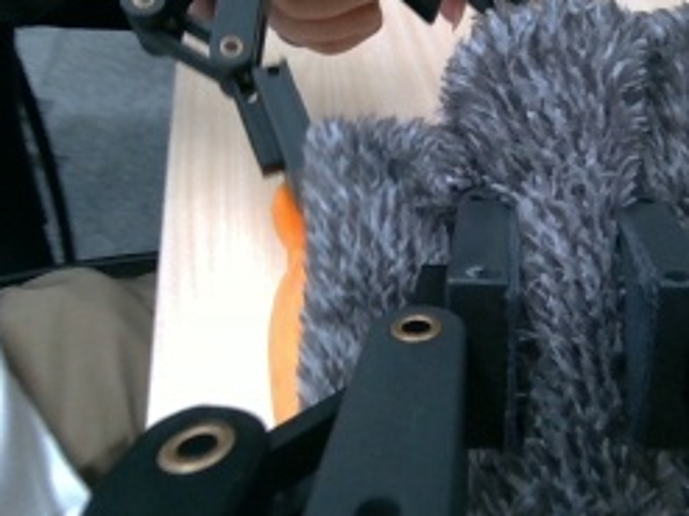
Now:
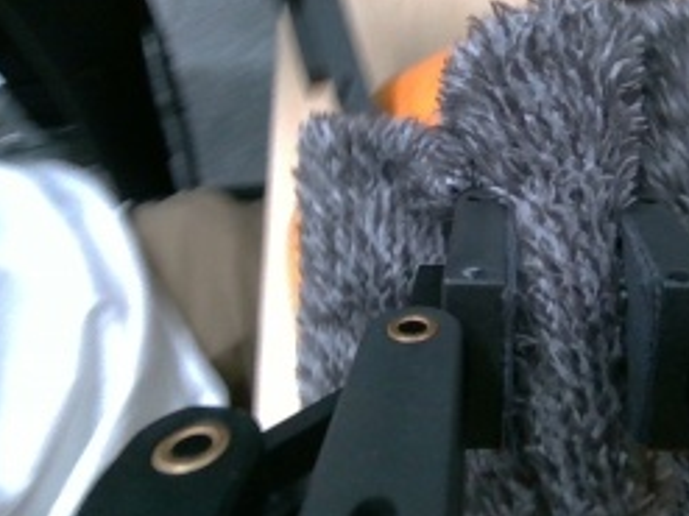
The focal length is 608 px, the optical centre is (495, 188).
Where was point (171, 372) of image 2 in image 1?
[32, 486]
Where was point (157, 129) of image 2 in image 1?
[33, 191]
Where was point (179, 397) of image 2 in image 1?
[44, 513]
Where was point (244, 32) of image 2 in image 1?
[133, 79]
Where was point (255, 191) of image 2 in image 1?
[141, 262]
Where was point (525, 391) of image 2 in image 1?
moved
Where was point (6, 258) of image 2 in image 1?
out of view
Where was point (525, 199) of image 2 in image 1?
moved
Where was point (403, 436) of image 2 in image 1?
on the gripper
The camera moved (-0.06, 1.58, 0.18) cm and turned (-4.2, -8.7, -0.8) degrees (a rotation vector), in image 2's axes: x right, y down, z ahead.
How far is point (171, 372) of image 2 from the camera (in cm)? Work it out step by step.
Same point in image 1: (32, 486)
Lens distortion: small
With the camera's turn undone = (32, 486) rotated by (4.2, 8.7, 0.8) degrees = (171, 403)
Disparity in y = 403 - 372 = 31 px
Pixels from centre = 403 - 188 = 215 px
Depth = (focal length * move down - pixels from centre * move ahead) / disparity = (608 * 1.58 - 215 * 0.18) / 31 = (960.64 - 38.7) / 31 = 921.94 / 31 = 29.7 cm
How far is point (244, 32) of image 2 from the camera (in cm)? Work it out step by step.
Same point in image 1: (133, 79)
Lens distortion: small
With the camera's turn undone = (133, 79) rotated by (4.2, 8.7, 0.8) degrees = (246, 38)
Disparity in y = 38 - 32 = 6 px, too small to triangulate
Estimated depth ~ 149.6 cm
